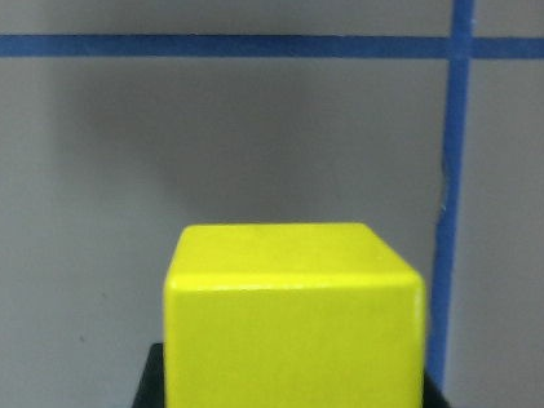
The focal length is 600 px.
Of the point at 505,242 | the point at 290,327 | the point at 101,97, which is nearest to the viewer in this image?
the point at 290,327

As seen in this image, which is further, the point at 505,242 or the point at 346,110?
the point at 505,242

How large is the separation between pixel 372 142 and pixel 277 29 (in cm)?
7.2

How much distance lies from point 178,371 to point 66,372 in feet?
0.688

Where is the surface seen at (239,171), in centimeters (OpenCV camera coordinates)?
(-1.6, -1.6, 29.0)

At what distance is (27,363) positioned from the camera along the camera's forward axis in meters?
0.292

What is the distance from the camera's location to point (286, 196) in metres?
0.296

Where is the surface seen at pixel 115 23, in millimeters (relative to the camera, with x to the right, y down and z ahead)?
(-72, -84, 271)

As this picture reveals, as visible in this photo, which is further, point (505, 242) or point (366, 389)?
point (505, 242)

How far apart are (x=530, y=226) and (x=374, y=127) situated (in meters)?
0.096

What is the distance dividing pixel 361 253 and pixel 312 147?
6.75 inches

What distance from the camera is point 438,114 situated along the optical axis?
298 millimetres

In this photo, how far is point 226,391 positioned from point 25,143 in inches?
8.08

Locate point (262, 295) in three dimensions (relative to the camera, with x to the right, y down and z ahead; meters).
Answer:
(-0.002, 0.016, 0.109)

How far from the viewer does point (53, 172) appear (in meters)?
0.278

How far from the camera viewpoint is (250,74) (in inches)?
11.15

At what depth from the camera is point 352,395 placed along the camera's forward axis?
0.114 metres

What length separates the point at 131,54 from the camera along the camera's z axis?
0.900 ft

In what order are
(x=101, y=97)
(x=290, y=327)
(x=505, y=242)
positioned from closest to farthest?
(x=290, y=327) → (x=101, y=97) → (x=505, y=242)

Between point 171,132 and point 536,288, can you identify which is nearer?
point 171,132

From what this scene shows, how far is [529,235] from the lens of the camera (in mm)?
315

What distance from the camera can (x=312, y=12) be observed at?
282 mm
